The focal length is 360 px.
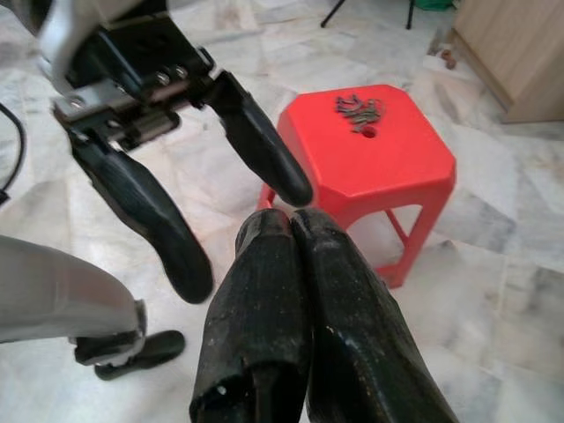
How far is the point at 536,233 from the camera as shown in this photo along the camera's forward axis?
1.057 meters

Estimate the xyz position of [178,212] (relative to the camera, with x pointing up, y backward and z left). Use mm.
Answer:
(-3, -141, 42)

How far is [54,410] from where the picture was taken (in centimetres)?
72.6

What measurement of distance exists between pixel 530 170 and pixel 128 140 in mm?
1398

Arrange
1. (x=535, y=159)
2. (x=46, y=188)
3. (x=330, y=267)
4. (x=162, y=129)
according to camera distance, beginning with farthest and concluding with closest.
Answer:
(x=535, y=159) → (x=46, y=188) → (x=162, y=129) → (x=330, y=267)

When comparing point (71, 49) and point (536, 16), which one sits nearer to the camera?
point (71, 49)

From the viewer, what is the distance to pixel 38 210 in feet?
3.218

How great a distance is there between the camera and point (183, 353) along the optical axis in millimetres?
797

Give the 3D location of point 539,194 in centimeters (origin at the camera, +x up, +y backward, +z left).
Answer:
(3.8, -114.5, -84.4)

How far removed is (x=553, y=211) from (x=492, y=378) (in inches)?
23.70

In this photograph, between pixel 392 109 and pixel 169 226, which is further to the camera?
pixel 392 109

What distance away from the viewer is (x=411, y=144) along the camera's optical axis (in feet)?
2.096

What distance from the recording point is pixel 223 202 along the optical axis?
3.429 ft

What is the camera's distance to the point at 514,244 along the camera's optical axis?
103.0 centimetres

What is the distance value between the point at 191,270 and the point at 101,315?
1.107 ft

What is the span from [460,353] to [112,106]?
96.3 centimetres

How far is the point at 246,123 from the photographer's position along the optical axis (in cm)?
17.1

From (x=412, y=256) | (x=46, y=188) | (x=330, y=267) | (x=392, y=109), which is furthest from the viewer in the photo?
(x=46, y=188)

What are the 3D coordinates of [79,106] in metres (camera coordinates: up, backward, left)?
(0.037, -0.130, 0.076)

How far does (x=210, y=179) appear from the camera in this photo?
108.9 centimetres
